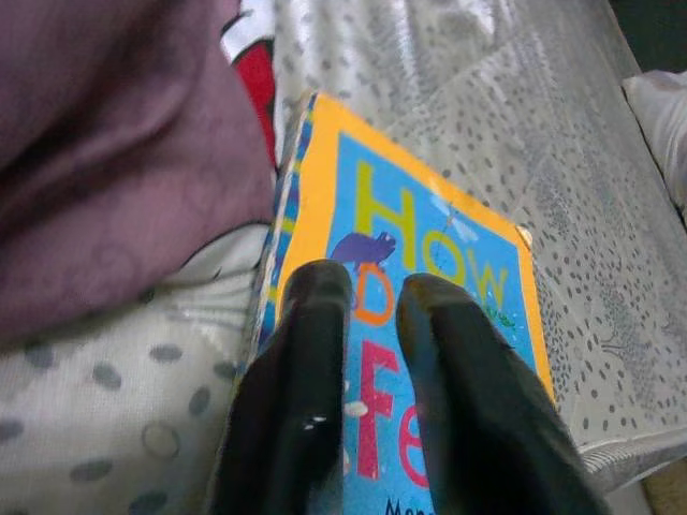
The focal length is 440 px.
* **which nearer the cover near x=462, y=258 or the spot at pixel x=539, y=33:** the cover near x=462, y=258
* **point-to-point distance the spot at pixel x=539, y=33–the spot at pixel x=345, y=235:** 411 mm
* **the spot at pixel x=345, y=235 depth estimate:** 164 mm
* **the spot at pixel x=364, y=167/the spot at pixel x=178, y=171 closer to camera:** the spot at pixel x=178, y=171
